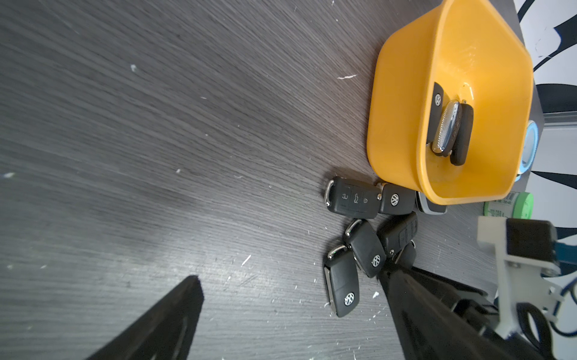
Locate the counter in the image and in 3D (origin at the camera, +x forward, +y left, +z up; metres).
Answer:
[156,124], at (0.121, 0.082, 0.028)

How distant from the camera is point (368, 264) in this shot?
0.21 metres

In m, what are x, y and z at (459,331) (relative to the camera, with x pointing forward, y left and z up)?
(0.063, -0.052, -0.046)

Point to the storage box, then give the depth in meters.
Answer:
[396, 109], 0.171 meters

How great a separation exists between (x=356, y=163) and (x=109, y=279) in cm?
20.7

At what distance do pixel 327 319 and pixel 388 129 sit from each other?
0.629ft

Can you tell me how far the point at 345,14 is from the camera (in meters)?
0.18

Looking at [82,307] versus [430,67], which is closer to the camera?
[82,307]

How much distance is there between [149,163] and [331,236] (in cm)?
16.4

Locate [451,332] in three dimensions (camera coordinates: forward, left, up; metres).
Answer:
(0.063, -0.050, -0.047)

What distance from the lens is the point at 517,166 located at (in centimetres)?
25.9

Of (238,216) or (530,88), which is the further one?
(530,88)

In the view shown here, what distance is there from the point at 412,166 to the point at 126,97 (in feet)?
0.65

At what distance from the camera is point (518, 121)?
26.0 centimetres

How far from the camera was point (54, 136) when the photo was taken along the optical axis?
0.332 feet

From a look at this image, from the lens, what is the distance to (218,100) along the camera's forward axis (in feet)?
0.45

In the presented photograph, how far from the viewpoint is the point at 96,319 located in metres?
0.12

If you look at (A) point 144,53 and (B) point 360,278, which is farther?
(B) point 360,278

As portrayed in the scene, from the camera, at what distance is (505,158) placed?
26.9cm
